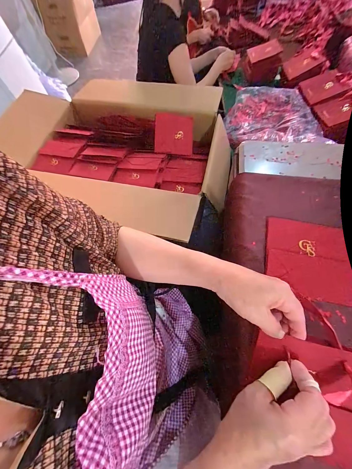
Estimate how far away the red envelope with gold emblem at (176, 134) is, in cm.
75.7
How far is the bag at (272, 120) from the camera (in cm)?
81.9
